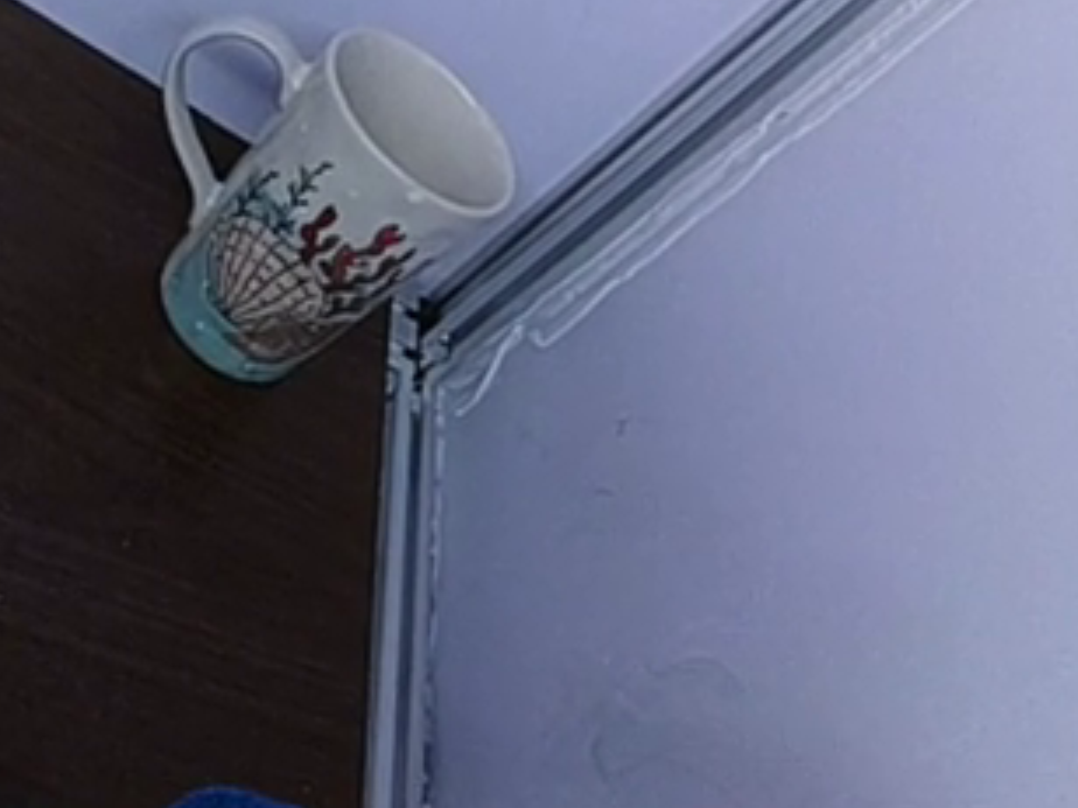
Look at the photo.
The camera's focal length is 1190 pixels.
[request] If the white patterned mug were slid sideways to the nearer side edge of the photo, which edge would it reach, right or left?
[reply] Left.
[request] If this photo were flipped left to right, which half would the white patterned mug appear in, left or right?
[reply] Right.
